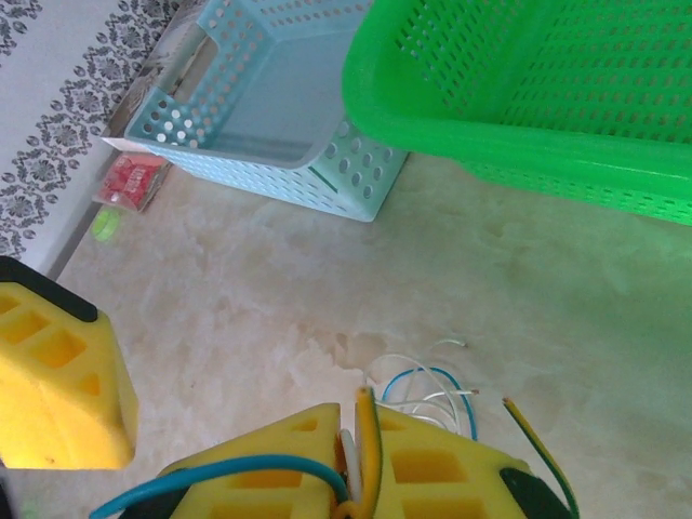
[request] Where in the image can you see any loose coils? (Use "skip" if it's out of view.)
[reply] x=428, y=389
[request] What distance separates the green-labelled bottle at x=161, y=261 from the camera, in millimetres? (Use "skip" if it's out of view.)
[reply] skip
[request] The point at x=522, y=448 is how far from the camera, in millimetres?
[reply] 194 mm.
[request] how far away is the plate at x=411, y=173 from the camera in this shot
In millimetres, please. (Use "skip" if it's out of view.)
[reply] skip
